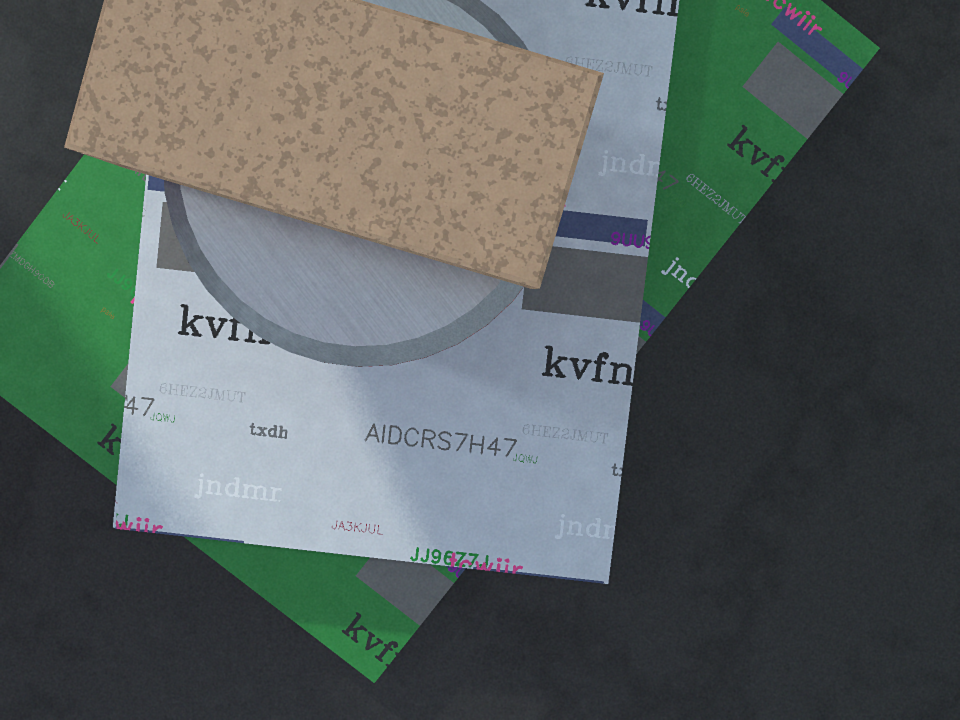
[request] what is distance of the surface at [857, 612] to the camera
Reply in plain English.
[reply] The surface at [857, 612] appears at a camera distance of 34.7 centimeters.
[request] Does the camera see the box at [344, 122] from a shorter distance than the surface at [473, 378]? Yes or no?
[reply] yes
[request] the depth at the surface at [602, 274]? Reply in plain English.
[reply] From where the picture was taken, the surface at [602, 274] is about 31.8 centimeters away.
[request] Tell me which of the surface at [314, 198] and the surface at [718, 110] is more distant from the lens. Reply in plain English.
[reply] Seen from the camera, of the surface at [314, 198] and the surface at [718, 110] the further one is the surface at [718, 110].
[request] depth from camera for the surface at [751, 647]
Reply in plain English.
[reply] The estimated depth of the surface at [751, 647] from the camera is 34.8 centimeters.
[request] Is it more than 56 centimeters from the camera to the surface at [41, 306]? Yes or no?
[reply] no
